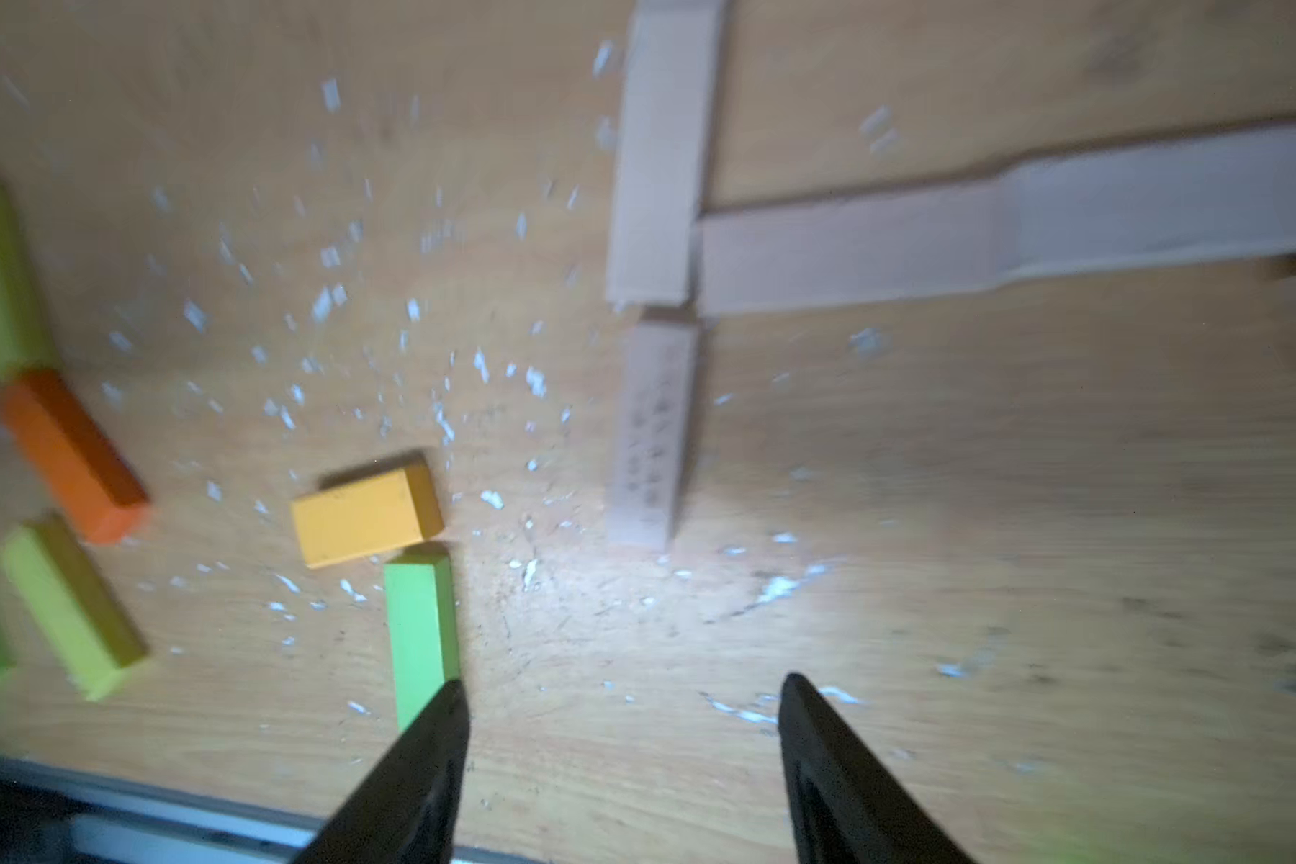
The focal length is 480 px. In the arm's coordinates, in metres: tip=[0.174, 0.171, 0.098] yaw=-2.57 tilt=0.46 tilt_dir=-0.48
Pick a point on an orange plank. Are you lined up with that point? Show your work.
Orange plank: pixel (60, 439)
Going straight down, the gripper lands at: (671, 554)
Gap right in the picture ≈ -0.298 m
Gap up in the picture ≈ 0.034 m
Picture right, in the arm's axes = (cos(yaw), sin(yaw)) = (cos(-2.57), sin(-2.57)) = (-0.841, -0.541)
Picture up, in the arm's axes = (-sin(yaw), cos(yaw)) = (0.541, -0.841)
Move = gap right × picture right + gap up × picture up = -0.298 × (-0.841, -0.541) + 0.034 × (0.541, -0.841) = (0.269, 0.133) m
New position = tip + move = (0.174, 0.171) + (0.269, 0.133) = (0.443, 0.304) m
Length of the move = √(0.269² + 0.133²) = 0.300 m
Lined up (within 0.02 m)? 0.300 ≥ 0.02, so no
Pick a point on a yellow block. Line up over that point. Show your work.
Yellow block: pixel (367, 517)
Going straight down, the gripper lands at: (671, 554)
Gap right in the picture ≈ -0.123 m
Gap up in the picture ≈ 0.009 m
Picture right, in the arm's axes = (cos(yaw), sin(yaw)) = (cos(-2.57), sin(-2.57)) = (-0.841, -0.541)
Picture up, in the arm's axes = (-sin(yaw), cos(yaw)) = (0.541, -0.841)
Move = gap right × picture right + gap up × picture up = -0.123 × (-0.841, -0.541) + 0.009 × (0.541, -0.841) = (0.108, 0.059) m
New position = tip + move = (0.174, 0.171) + (0.108, 0.059) = (0.282, 0.230) m
Length of the move = √(0.108² + 0.059²) = 0.123 m
Already lined up (within 0.02 m)? 0.123 ≥ 0.02, so no
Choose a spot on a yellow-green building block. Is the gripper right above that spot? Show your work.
Yellow-green building block: pixel (93, 637)
Going straight down, the gripper lands at: (671, 554)
Gap right in the picture ≈ -0.288 m
Gap up in the picture ≈ -0.060 m
Picture right, in the arm's axes = (cos(yaw), sin(yaw)) = (cos(-2.57), sin(-2.57)) = (-0.841, -0.541)
Picture up, in the arm's axes = (-sin(yaw), cos(yaw)) = (0.541, -0.841)
Move = gap right × picture right + gap up × picture up = -0.288 × (-0.841, -0.541) + (-0.060) × (0.541, -0.841) = (0.210, 0.206) m
New position = tip + move = (0.174, 0.171) + (0.210, 0.206) = (0.384, 0.377) m
Length of the move = √(0.210² + 0.206²) = 0.294 m
Lined up (within 0.02 m)? 0.294 ≥ 0.02, so no
